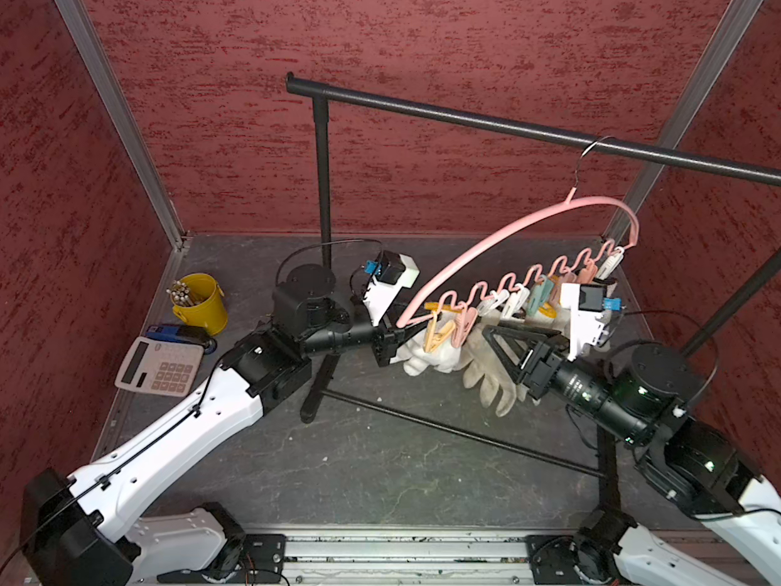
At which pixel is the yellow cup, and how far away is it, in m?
(199, 301), 0.948 m
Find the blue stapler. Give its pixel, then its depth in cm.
(194, 336), 97.5 cm
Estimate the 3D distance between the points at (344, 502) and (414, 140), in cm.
75.9
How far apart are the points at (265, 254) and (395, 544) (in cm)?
74.6
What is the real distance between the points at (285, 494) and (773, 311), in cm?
90.4
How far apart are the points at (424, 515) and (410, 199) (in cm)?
71.7
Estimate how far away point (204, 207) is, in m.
1.19
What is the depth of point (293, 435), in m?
0.89
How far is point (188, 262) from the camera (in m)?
1.19
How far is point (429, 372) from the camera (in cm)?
73.3
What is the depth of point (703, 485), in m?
0.44
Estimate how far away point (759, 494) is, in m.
0.44
